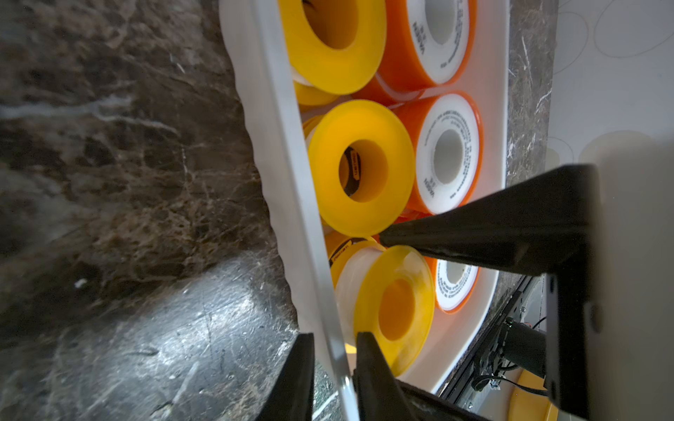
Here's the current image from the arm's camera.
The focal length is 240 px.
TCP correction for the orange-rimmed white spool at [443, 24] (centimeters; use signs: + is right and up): [6.2, 11.6]
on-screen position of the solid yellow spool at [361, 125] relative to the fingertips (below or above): above
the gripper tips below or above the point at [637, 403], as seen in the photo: above
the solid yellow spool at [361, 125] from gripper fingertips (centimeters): 8.7
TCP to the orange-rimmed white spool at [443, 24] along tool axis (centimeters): 10.2
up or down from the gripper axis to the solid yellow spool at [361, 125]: up
